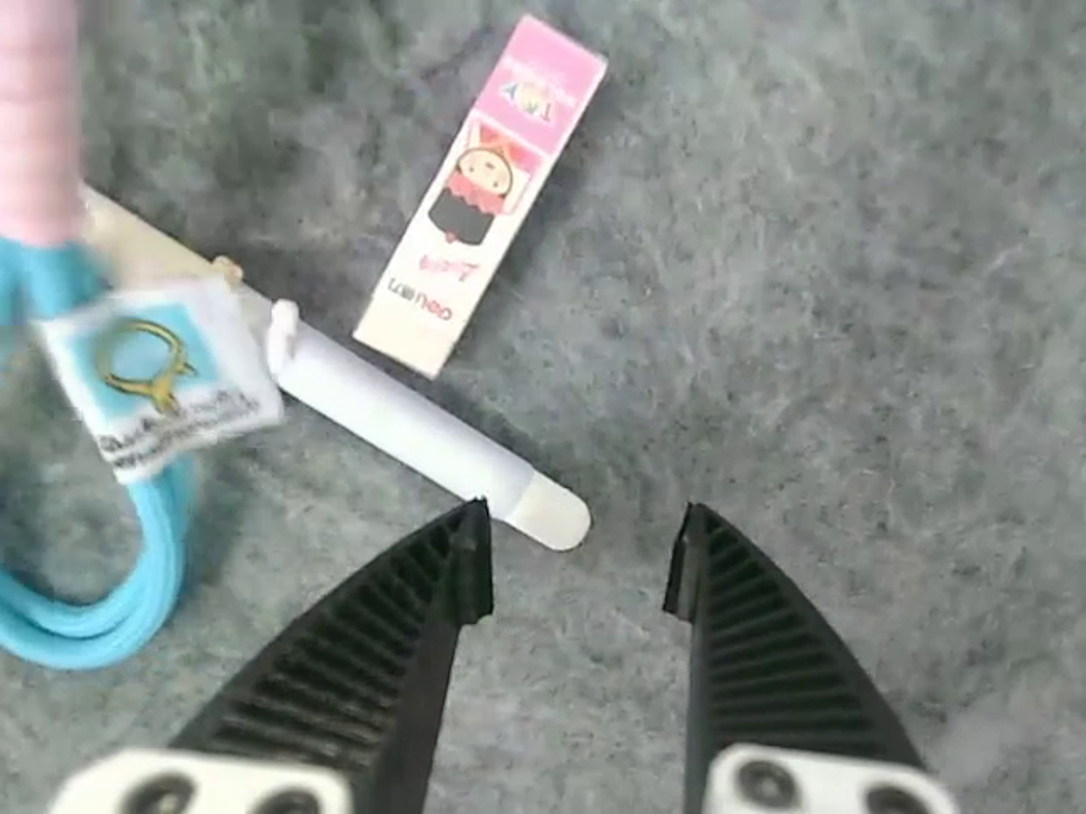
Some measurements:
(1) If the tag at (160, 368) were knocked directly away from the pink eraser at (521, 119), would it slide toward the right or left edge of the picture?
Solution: Left
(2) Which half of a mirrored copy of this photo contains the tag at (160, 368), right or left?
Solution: Right
